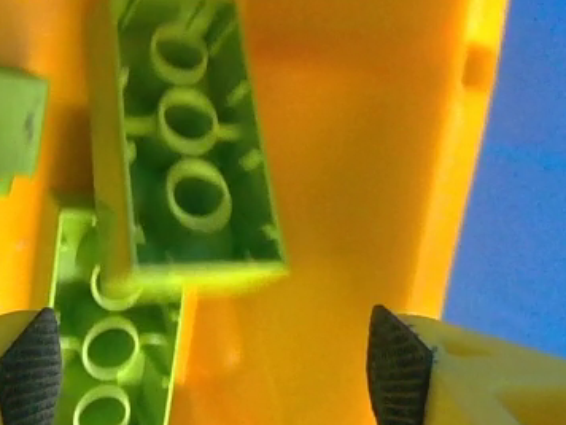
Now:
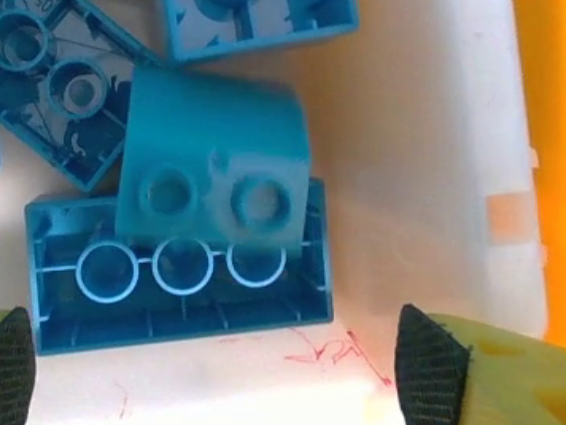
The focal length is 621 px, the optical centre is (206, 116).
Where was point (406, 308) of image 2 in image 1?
on the gripper
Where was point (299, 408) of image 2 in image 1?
out of view
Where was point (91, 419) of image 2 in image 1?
out of view
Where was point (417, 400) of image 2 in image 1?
on the gripper
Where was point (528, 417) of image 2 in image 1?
on the gripper
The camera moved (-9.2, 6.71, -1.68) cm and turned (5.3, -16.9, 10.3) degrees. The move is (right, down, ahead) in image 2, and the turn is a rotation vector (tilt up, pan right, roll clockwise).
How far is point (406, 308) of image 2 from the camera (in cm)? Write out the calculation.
Match in image 1: it moves with the camera, so can't triangulate
Depth by eye ≈ 8.9 cm
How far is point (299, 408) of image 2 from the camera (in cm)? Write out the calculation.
Match in image 1: out of view, so can't triangulate
Depth by eye ≈ 16.0 cm
